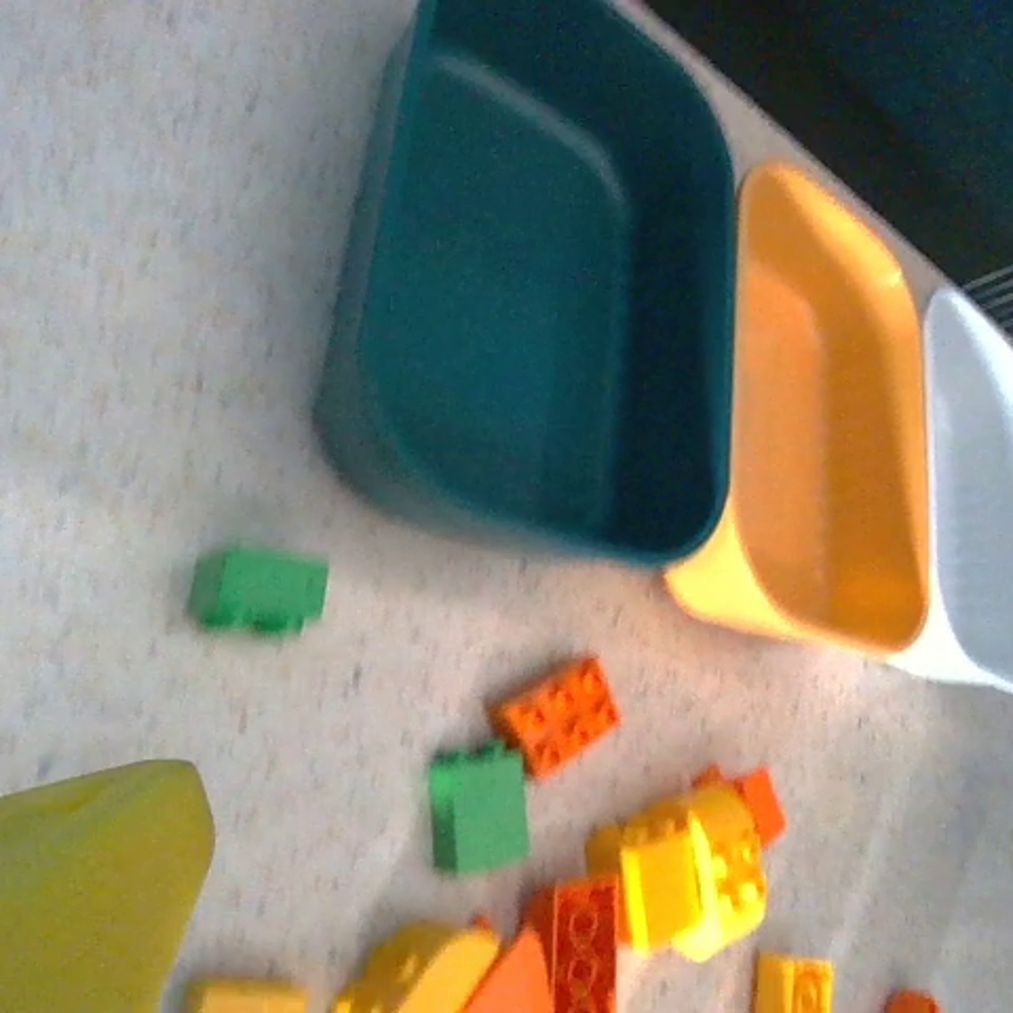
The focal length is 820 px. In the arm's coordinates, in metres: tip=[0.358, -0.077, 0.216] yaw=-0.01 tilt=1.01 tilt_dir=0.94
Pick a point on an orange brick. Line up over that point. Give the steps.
Orange brick: at (549, 722)
Where the gripper would land: (142, 763)
Offset right in the image ≈ 0.135 m
Offset up in the image ≈ 0.014 m
Image right, in the arm's axes = (cos(yaw), sin(yaw)) = (cos(-0.01), sin(-0.01)) = (1.000, -0.010)
Image up, in the arm's axes = (-sin(yaw), cos(yaw)) = (0.010, 1.000)
Move = offset right × image right + offset up × image up = 0.135 × (1.000, -0.010) + 0.014 × (0.010, 1.000) = (0.135, 0.013) m
Target = tip + move = (0.358, -0.077) + (0.135, 0.013) = (0.493, -0.064) m
Length of the move = √(0.135² + 0.013²) = 0.136 m
Lined up before moving (within 0.02 m)? 0.136 ≥ 0.02, so no
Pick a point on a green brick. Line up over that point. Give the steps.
Green brick: at (480, 822)
Where the gripper would land: (142, 763)
Offset right in the image ≈ 0.109 m
Offset up in the image ≈ -0.020 m
Image right, in the arm's axes = (cos(yaw), sin(yaw)) = (cos(-0.01), sin(-0.01)) = (1.000, -0.010)
Image up, in the arm's axes = (-sin(yaw), cos(yaw)) = (0.010, 1.000)
Move = offset right × image right + offset up × image up = 0.109 × (1.000, -0.010) + (-0.020) × (0.010, 1.000) = (0.109, -0.021) m
Target = tip + move = (0.358, -0.077) + (0.109, -0.021) = (0.467, -0.098) m
Length of the move = √(0.109² + (-0.021)²) = 0.111 m
Lined up before moving (within 0.02 m)? 0.111 ≥ 0.02, so no
